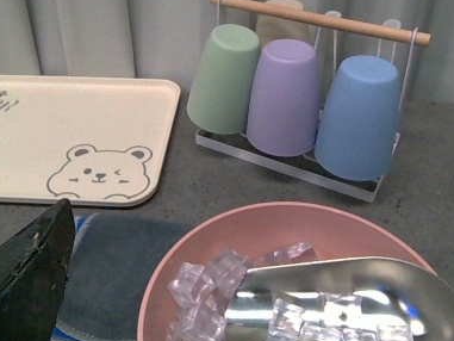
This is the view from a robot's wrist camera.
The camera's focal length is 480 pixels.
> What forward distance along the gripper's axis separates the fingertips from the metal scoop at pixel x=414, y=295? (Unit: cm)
11.9 cm
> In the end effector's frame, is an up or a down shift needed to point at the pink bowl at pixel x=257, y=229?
Down
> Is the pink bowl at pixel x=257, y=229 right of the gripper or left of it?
Right
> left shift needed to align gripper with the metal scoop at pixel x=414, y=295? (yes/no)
No
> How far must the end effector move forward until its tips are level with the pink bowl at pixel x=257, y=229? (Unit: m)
0.198 m
